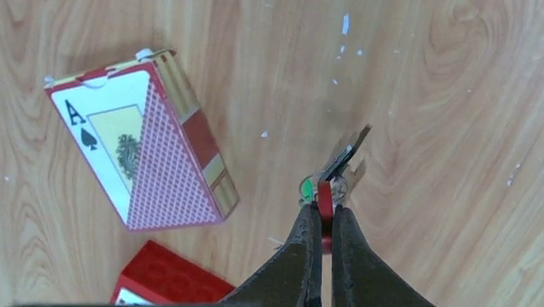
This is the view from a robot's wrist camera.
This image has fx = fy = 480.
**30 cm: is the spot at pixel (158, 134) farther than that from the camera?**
no

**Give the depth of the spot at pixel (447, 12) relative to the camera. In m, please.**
0.184 m

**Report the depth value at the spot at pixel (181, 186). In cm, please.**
24.9 cm

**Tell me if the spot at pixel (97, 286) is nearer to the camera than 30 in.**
yes

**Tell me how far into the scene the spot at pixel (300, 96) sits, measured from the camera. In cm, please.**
22.5 cm

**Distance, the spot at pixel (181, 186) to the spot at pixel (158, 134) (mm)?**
29 mm

